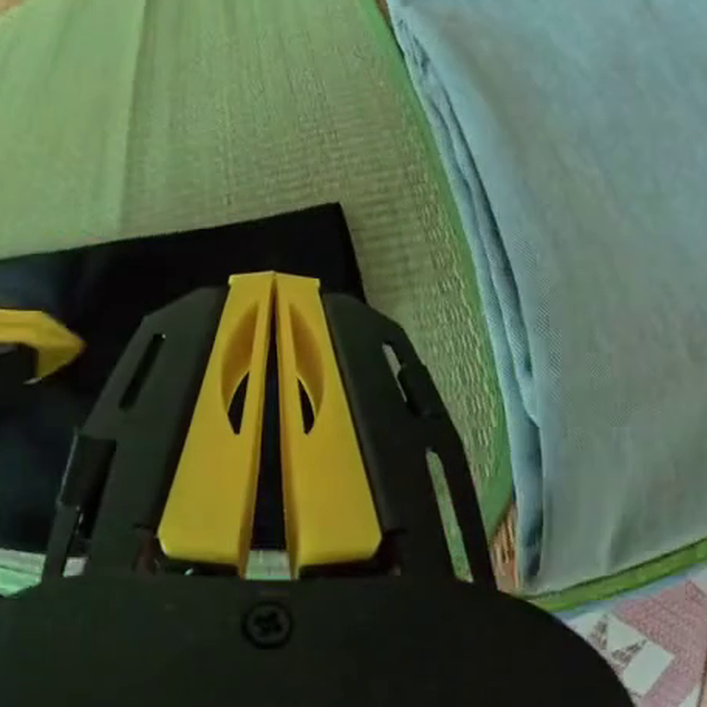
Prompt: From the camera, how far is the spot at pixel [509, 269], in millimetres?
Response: From where the picture was taken, the spot at pixel [509, 269] is about 255 millimetres away.

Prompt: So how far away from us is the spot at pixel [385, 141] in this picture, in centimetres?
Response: The z-distance from the camera to the spot at pixel [385, 141] is 34.0 centimetres.

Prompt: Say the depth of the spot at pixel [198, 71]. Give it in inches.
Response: The distance from the camera to the spot at pixel [198, 71] is 15.4 inches.

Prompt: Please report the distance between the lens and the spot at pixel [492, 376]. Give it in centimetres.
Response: The z-distance from the camera to the spot at pixel [492, 376] is 28.8 centimetres.

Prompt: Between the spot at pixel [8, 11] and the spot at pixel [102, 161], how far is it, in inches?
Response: The vector from the spot at pixel [102, 161] to the spot at pixel [8, 11] has a length of 26.1 inches.

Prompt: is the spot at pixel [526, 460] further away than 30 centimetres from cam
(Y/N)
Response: N.

